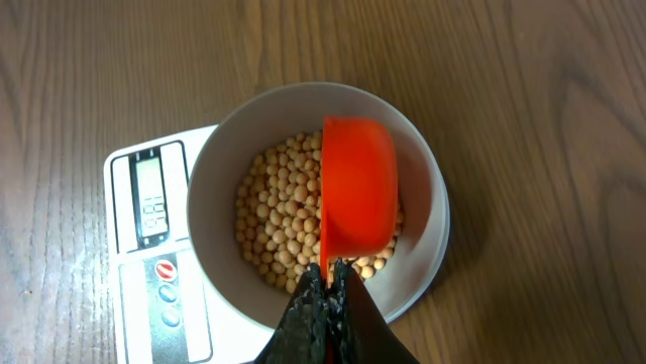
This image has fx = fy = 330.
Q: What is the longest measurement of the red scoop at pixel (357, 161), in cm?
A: 5.7 cm
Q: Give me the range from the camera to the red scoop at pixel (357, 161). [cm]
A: 12.4 cm
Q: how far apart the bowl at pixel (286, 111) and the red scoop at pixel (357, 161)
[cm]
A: 6.9 cm
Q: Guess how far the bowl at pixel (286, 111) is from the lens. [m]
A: 0.178 m
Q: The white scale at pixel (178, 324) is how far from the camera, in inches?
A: 7.8 in
